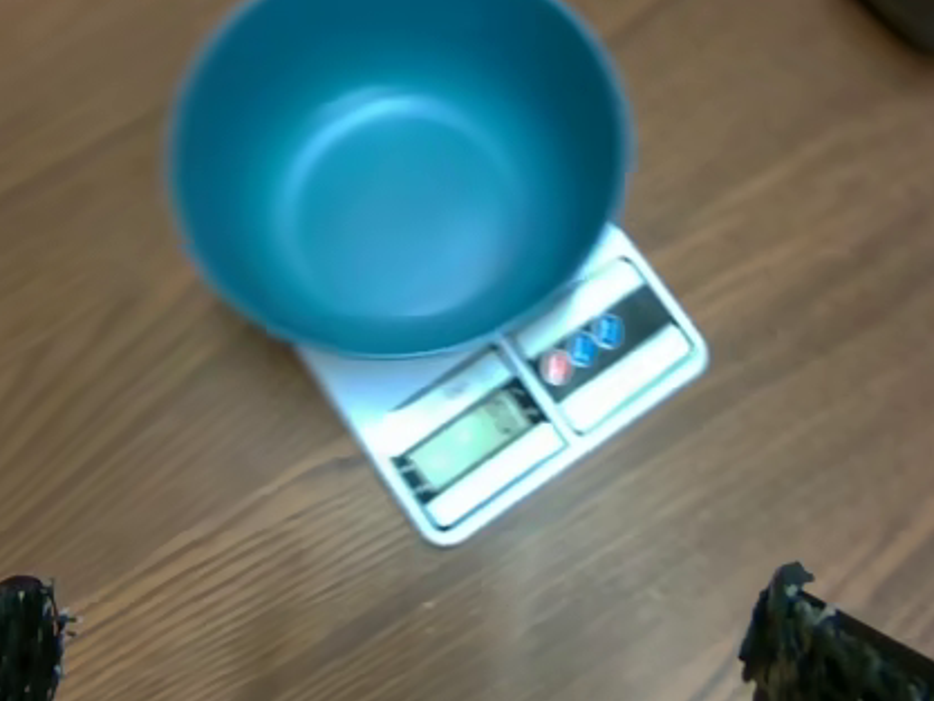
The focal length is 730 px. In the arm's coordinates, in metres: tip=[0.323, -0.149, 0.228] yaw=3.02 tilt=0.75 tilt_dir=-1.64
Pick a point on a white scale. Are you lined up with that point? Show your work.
White scale: at (556, 395)
Spot straight below the gripper: (430, 593)
Gap right in the image ≈ 0.055 m
Gap up in the image ≈ 0.084 m
Image right, in the arm's axes = (cos(yaw), sin(yaw)) = (cos(3.02), sin(3.02)) = (-0.993, 0.121)
Image up, in the arm's axes = (-sin(yaw), cos(yaw)) = (-0.121, -0.993)
Move = gap right * image right + gap up * image up = 0.055 * (-0.993, 0.121) + 0.084 * (-0.121, -0.993) = (-0.065, -0.077) m
Goal = tip + move = (0.323, -0.149) + (-0.065, -0.077) = (0.258, -0.226) m
Distance to move = sqrt((-0.065)^2 + (-0.077)^2) = 0.101 m
Lined up (within 0.02 m)? 0.101 >= 0.02, so no
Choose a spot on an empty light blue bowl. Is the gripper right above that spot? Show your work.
Empty light blue bowl: at (399, 148)
Spot straight below the gripper: (430, 593)
Gap right in the image ≈ -0.015 m
Gap up in the image ≈ 0.195 m
Image right, in the arm's axes = (cos(yaw), sin(yaw)) = (cos(3.02), sin(3.02)) = (-0.993, 0.121)
Image up, in the arm's axes = (-sin(yaw), cos(yaw)) = (-0.121, -0.993)
Move = gap right * image right + gap up * image up = -0.015 * (-0.993, 0.121) + 0.195 * (-0.121, -0.993) = (-0.009, -0.195) m
Goal = tip + move = (0.323, -0.149) + (-0.009, -0.195) = (0.314, -0.344) m
Distance to move = sqrt((-0.009)^2 + (-0.195)^2) = 0.195 m
Lined up (within 0.02 m)? 0.195 >= 0.02, so no
